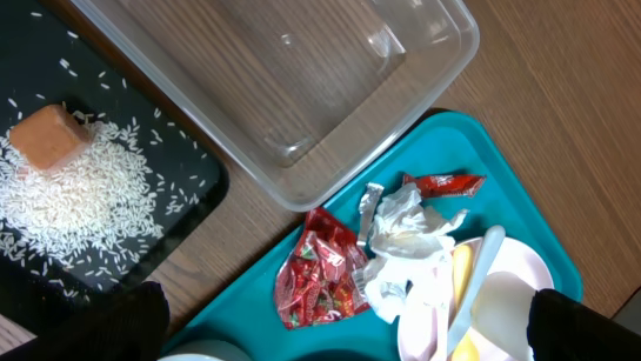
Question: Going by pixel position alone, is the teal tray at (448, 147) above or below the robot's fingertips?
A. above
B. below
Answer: A.

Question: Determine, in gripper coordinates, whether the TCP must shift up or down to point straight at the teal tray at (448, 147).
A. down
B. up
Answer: A.

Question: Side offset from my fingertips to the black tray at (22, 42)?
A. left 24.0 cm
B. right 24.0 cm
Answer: A.

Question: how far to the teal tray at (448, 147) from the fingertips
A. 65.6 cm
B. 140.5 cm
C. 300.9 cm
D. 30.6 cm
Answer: D.

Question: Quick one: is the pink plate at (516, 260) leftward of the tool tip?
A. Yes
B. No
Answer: B.

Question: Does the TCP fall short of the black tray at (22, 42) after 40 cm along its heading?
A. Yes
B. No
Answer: B.

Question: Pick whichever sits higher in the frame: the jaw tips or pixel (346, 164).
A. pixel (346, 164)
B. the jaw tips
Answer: A.

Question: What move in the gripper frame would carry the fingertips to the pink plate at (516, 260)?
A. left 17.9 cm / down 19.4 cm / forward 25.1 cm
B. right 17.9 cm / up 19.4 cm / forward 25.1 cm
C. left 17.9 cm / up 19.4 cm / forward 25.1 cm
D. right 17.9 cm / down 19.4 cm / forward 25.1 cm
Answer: D.

